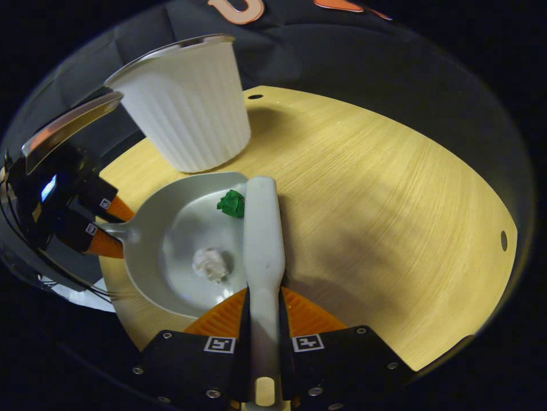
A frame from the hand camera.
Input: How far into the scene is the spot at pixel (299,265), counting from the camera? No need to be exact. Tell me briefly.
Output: Roughly 181 millimetres from the viewpoint.
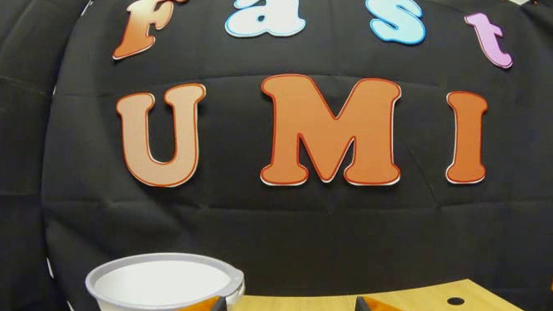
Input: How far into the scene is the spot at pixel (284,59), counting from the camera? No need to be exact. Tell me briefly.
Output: Roughly 645 millimetres from the viewpoint.
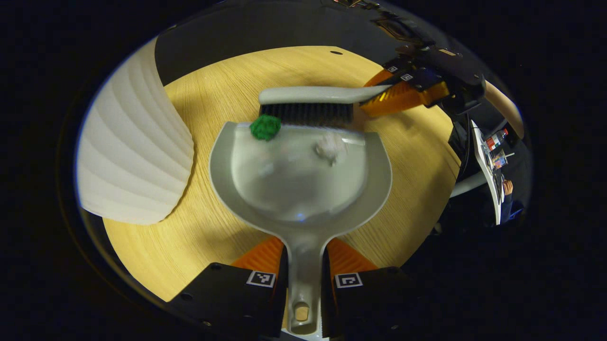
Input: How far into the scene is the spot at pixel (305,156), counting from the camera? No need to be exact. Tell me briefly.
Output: Roughly 178 millimetres from the viewpoint.
